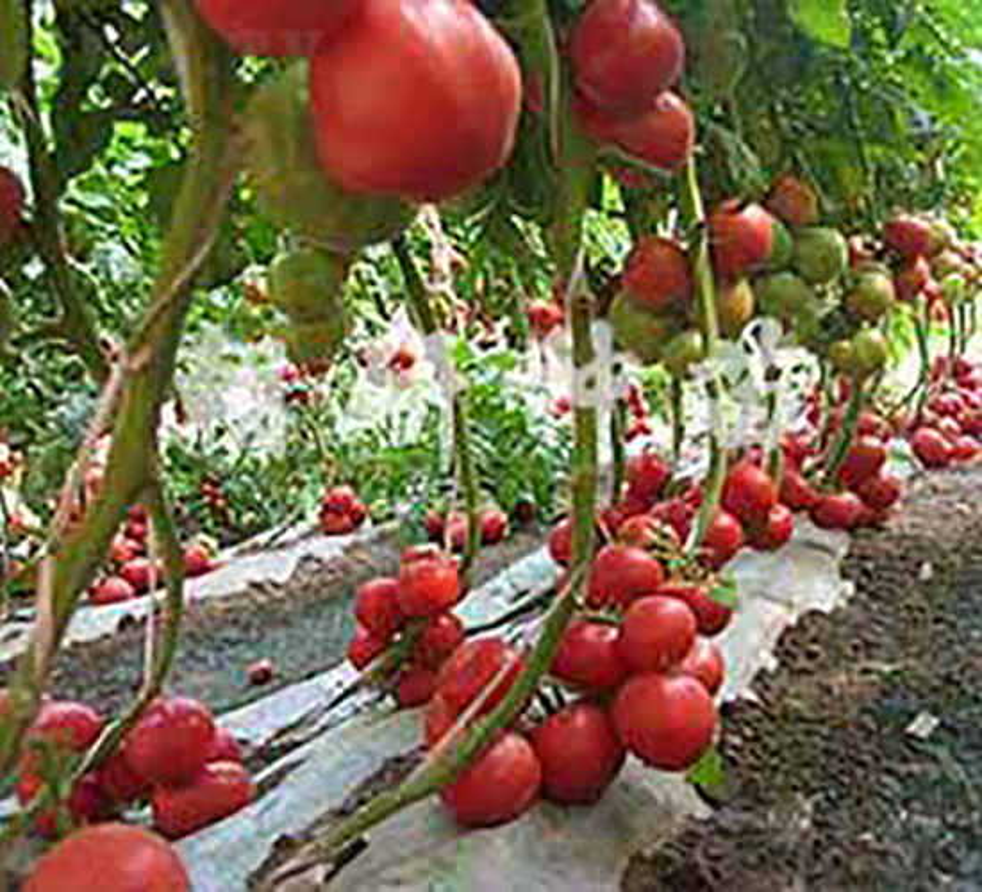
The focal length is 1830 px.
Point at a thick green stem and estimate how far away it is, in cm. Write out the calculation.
Pixel: (711, 348)
Endpoints: (693, 159), (700, 545)
Apparent size = sqrt((700 - 693)^2 + (545 - 159)^2) = 386 px
Real size ≈ 30.2 cm
Depth = focal length * real size / apparent size = 1830 * 30.2 / 386 = 143.2 cm
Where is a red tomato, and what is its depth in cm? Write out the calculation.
Pixel: (647, 131)
Endpoints: (577, 120), (695, 140)
Apparent size = sqrt((695 - 577)^2 + (140 - 120)^2) = 120 px
Real size ≈ 7.4 cm
Depth = focal length * real size / apparent size = 1830 * 7.4 / 120 = 112.8 cm
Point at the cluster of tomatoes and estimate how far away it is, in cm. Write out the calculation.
Pixel: (138, 768)
Endpoints: (20, 762), (249, 775)
Apparent size = sqrt((249 - 20)^2 + (775 - 762)^2) = 229 px
Real size ≈ 17.3 cm
Depth = focal length * real size / apparent size = 1830 * 17.3 / 229 = 138.2 cm
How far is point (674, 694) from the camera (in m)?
1.369
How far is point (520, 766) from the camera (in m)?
1.361
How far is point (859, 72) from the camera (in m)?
1.691
